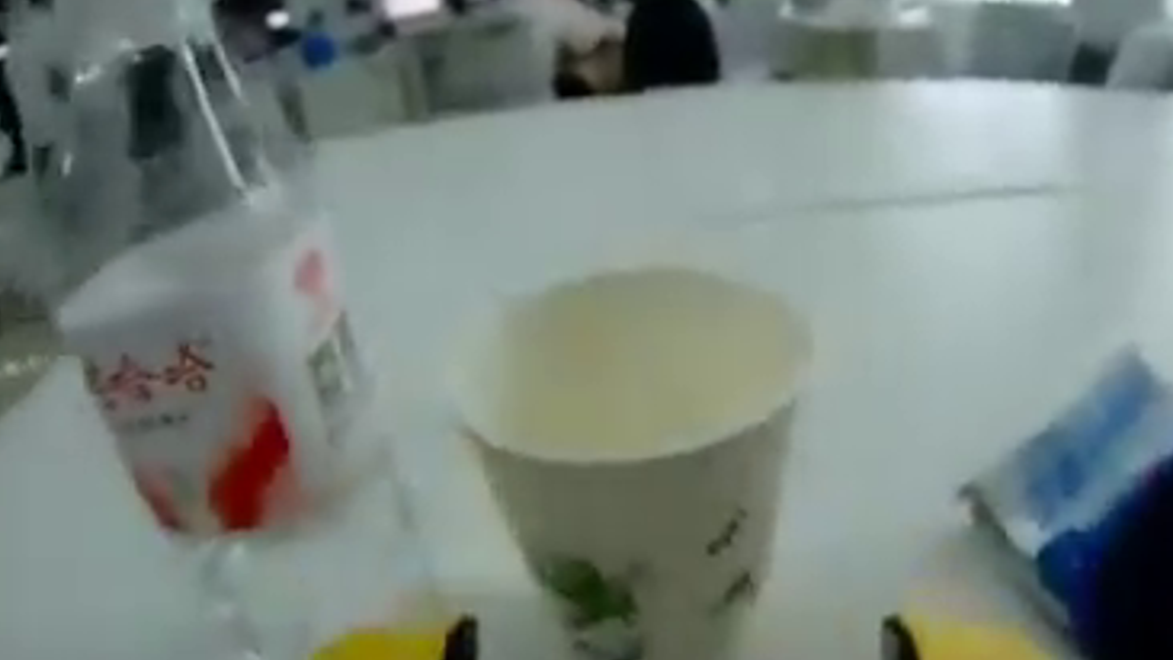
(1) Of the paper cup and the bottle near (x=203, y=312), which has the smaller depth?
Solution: bottle
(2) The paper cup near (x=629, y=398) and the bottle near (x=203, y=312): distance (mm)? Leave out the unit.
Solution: 86
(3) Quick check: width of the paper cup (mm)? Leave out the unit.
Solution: 53
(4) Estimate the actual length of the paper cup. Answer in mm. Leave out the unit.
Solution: 79
